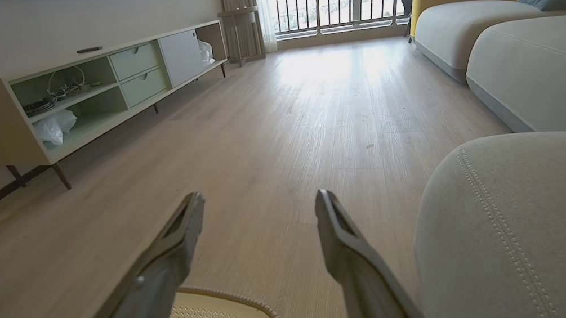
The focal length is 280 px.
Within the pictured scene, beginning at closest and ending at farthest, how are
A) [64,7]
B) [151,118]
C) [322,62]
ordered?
[64,7]
[151,118]
[322,62]

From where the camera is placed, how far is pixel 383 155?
103.7 centimetres

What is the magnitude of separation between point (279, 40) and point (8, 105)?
2758 mm

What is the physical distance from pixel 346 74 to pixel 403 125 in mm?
892

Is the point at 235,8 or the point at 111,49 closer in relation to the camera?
the point at 111,49

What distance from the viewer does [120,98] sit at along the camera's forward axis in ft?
4.554

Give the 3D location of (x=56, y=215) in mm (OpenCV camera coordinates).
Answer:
(-862, 219, 976)

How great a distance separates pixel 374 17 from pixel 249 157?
2.707 meters

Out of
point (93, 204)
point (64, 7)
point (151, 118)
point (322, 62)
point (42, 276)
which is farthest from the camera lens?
point (322, 62)

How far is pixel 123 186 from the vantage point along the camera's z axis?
1099 millimetres

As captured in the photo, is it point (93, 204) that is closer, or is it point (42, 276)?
point (42, 276)

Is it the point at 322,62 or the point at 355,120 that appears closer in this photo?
the point at 355,120

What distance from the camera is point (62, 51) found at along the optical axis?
134.8 centimetres

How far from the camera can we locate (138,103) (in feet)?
4.903

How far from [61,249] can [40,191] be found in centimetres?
54.3

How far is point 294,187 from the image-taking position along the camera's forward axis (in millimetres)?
941

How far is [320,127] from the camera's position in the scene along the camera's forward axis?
51.27 inches

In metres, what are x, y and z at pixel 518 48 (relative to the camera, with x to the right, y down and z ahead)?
(0.755, -0.357, 0.930)

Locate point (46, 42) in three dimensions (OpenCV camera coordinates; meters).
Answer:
(-1.203, -0.596, 1.272)

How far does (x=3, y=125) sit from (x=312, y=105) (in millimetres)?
1406

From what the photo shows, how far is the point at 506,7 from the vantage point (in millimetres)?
1373

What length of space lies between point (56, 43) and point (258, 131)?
3.843 feet

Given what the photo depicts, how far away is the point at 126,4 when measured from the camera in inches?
68.71
